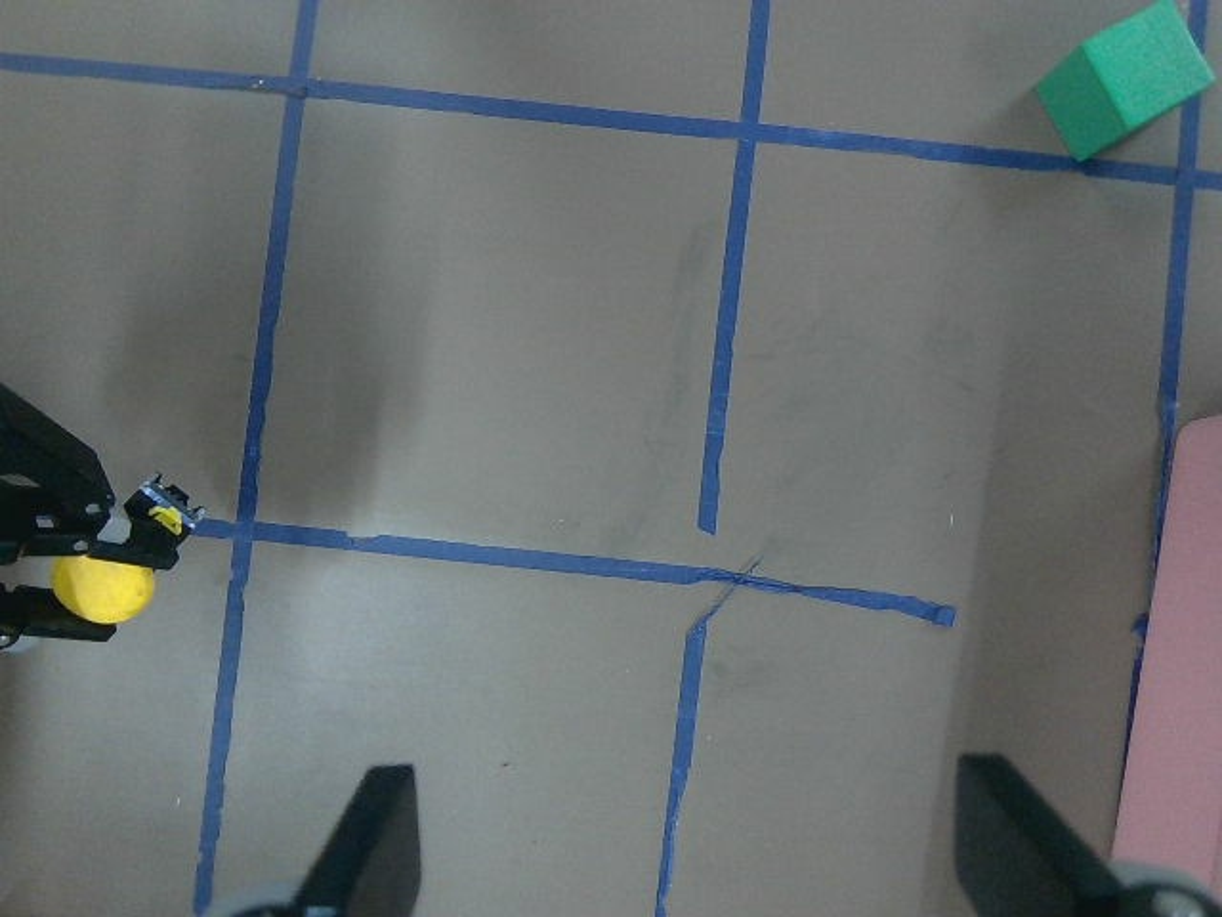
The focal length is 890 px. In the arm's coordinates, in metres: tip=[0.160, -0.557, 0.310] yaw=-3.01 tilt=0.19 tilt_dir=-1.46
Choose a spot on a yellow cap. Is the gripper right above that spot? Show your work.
Yellow cap: pixel (100, 591)
Where the gripper would land: (640, 612)
Error right in the picture ≈ -0.221 m
Error up in the picture ≈ 0.024 m
Picture right, in the arm's axes = (cos(yaw), sin(yaw)) = (cos(-3.01), sin(-3.01)) = (-0.991, -0.131)
Picture up, in the arm's axes = (-sin(yaw), cos(yaw)) = (0.131, -0.991)
Move = error right × picture right + error up × picture up = -0.221 × (-0.991, -0.131) + 0.024 × (0.131, -0.991) = (0.222, 0.005) m
Target = tip + move = (0.160, -0.557) + (0.222, 0.005) = (0.382, -0.552) m
Length of the move = √(0.222² + 0.005²) = 0.222 m
Lined up (within 0.02 m)? 0.222 ≥ 0.02, so no
